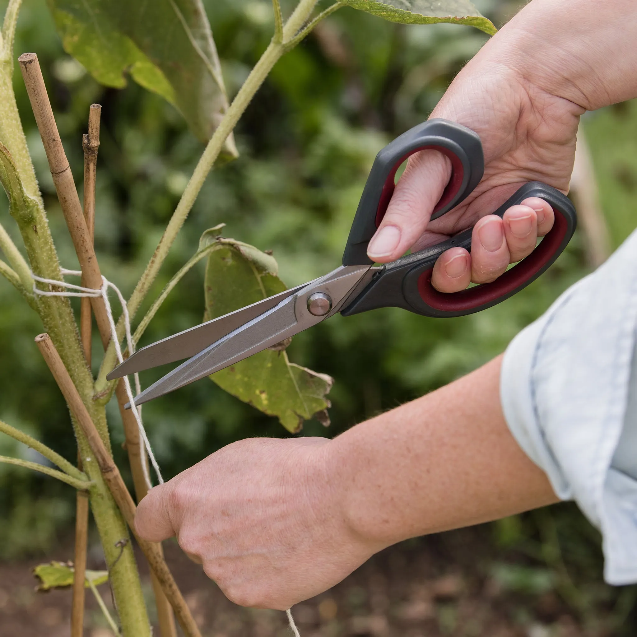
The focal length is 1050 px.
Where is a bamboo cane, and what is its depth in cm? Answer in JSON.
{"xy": [63, 185], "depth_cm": 44.7}
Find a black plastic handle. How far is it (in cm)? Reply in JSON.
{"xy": [477, 298], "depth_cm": 52.8}
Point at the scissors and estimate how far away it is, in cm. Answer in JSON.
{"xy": [362, 272], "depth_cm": 50.6}
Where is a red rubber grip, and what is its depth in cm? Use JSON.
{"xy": [502, 281], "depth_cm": 52.9}
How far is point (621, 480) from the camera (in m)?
0.39
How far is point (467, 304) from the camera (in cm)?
52.7
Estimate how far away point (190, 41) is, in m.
0.54
